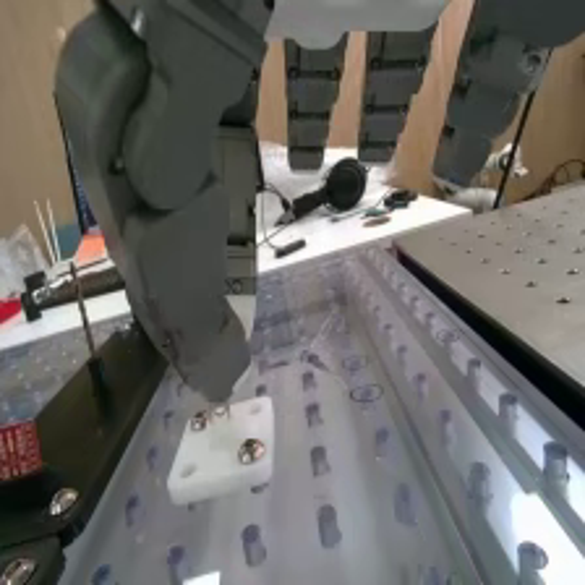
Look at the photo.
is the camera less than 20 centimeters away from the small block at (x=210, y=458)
yep
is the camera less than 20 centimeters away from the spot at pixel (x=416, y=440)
yep
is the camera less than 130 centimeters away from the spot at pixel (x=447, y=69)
nope
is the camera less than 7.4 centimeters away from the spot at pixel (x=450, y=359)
nope
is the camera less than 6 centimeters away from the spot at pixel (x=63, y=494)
nope
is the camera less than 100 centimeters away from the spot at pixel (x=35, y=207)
nope
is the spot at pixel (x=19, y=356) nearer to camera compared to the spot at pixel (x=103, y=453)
nope
